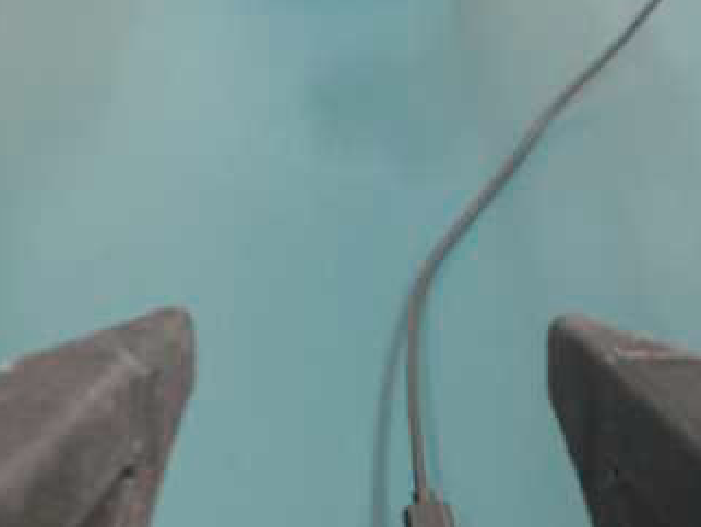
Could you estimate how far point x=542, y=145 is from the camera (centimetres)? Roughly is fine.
54
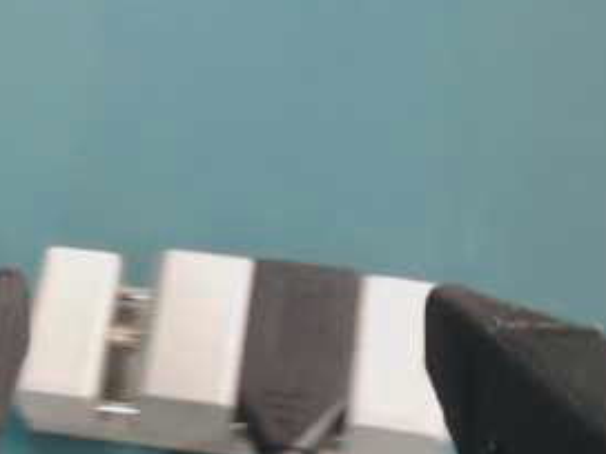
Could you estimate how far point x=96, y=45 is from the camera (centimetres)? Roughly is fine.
26
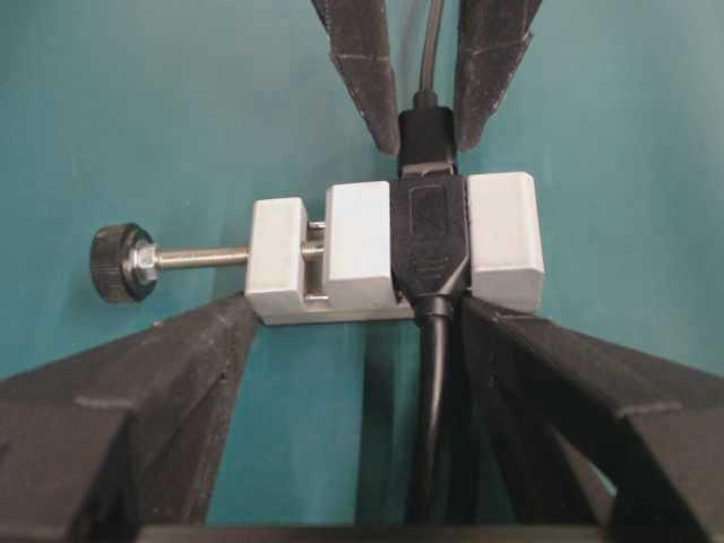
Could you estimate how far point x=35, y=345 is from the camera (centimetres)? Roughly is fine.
17
